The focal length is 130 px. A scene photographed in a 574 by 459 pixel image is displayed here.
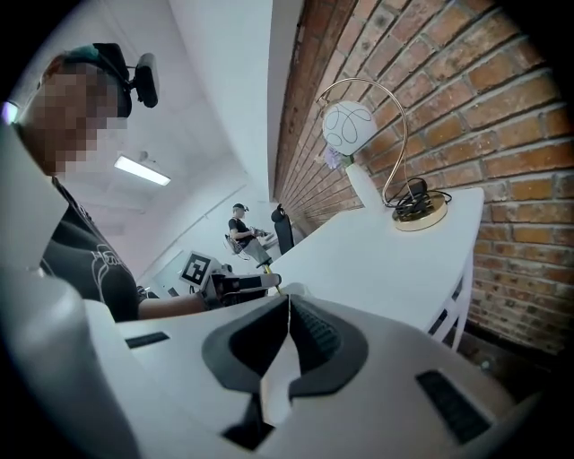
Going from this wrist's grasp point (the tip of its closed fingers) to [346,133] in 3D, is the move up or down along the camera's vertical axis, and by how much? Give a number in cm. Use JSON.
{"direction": "up", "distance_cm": 26.0}

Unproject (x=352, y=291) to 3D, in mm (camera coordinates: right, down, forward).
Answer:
(133, 134, 254)

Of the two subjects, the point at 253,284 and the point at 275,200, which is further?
the point at 275,200

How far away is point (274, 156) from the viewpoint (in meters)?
1.133

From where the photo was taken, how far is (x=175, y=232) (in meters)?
2.861

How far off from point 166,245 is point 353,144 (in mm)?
4249

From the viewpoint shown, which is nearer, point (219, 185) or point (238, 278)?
point (238, 278)

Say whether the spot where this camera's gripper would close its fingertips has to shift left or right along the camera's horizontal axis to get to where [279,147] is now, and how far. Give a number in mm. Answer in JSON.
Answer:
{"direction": "left", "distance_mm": 71}

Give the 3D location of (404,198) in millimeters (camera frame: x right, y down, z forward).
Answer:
(344, -88, 329)

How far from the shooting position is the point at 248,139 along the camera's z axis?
1142 millimetres

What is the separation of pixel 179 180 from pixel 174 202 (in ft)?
1.833

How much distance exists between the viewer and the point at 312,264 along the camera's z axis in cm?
50.5

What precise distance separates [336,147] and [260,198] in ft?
9.923

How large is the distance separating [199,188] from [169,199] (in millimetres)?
910

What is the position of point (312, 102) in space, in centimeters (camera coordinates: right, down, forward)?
(10.6, -55.0, 46.6)

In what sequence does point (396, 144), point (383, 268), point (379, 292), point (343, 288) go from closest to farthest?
point (379, 292)
point (383, 268)
point (343, 288)
point (396, 144)

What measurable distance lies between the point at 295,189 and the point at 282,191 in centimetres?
57.4

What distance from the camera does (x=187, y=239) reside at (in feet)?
9.656

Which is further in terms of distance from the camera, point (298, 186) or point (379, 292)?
point (298, 186)

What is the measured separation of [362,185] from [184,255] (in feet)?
12.981

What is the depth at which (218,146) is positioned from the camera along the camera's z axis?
265.8 cm

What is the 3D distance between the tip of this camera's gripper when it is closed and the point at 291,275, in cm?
44.2

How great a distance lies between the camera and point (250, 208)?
315.8 cm

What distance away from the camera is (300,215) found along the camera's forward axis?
203.5 centimetres

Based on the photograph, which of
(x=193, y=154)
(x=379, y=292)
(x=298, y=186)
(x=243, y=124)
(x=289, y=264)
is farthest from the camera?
(x=193, y=154)

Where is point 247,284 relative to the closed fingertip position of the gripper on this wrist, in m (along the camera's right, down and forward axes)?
(-0.068, 0.050, 0.125)

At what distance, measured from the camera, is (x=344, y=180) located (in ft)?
2.170
